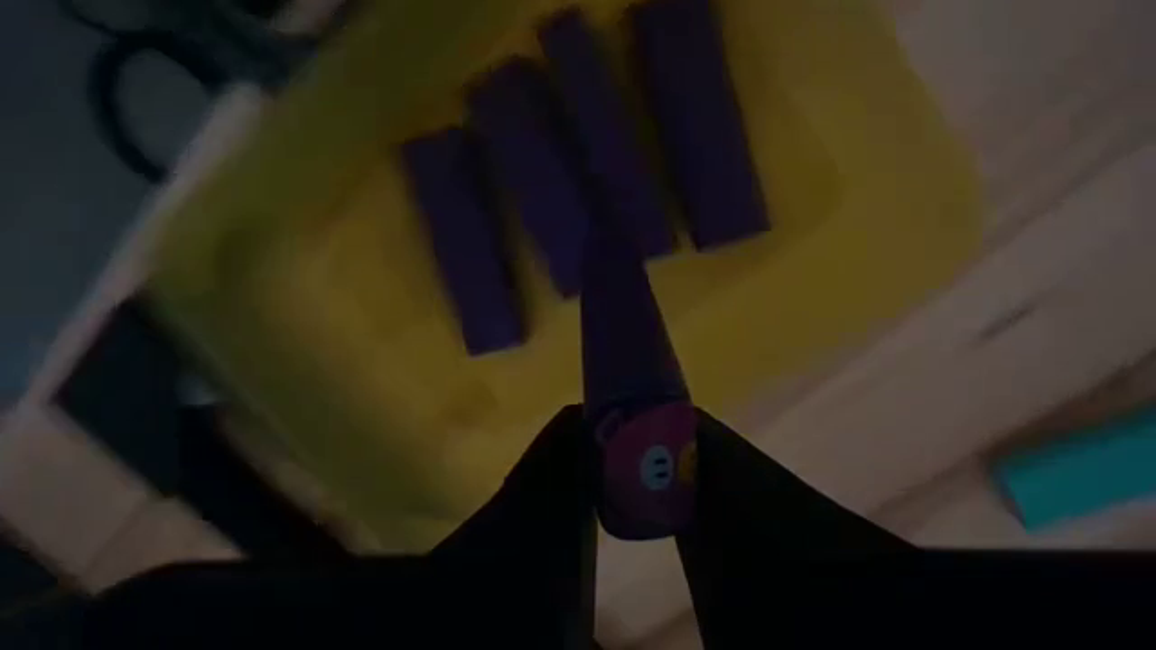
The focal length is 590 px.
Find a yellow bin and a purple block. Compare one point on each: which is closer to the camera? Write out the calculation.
Yellow bin: at (295, 287), depth ≈ 22.1 cm
Purple block: at (439, 154), depth ≈ 18.6 cm
Comparison: 18.6 < 22.1
Closer to the camera: purple block
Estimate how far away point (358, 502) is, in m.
0.235
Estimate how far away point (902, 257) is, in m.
0.191
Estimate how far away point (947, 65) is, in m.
0.173
